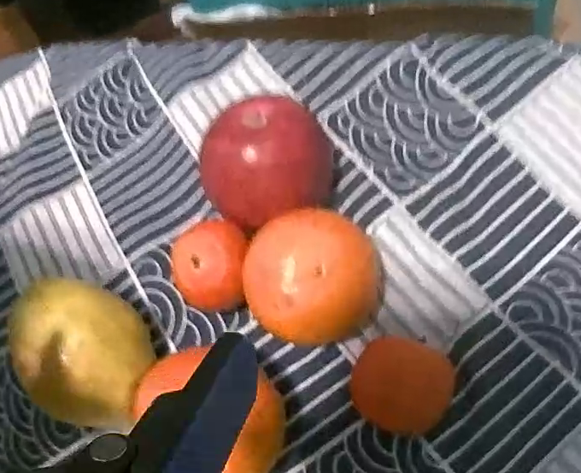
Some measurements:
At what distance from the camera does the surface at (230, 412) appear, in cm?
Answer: roughly 11 cm
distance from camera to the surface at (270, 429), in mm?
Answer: roughly 210 mm
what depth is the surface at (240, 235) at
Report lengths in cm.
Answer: roughly 26 cm
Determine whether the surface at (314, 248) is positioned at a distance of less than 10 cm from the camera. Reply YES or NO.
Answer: NO
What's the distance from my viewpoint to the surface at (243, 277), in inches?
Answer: roughly 10 in
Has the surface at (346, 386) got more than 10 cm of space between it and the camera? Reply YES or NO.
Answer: YES
